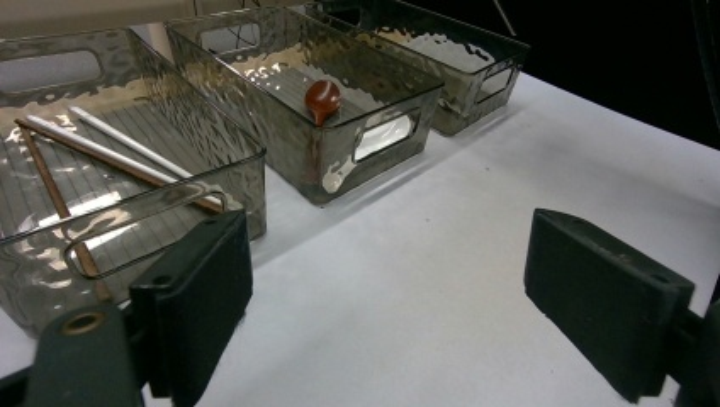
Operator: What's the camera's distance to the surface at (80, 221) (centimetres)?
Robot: Somewhere near 17.8 cm.
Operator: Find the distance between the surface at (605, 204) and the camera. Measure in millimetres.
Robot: Somewhere near 363 mm.
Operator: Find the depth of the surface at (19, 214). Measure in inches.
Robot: Approximately 10.5 in.
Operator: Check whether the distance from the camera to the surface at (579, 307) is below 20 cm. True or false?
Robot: True.
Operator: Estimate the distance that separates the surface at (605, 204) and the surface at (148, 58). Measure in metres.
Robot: Looks like 0.464 m.
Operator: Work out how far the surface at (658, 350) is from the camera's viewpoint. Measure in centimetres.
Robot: That's 6.5 cm.
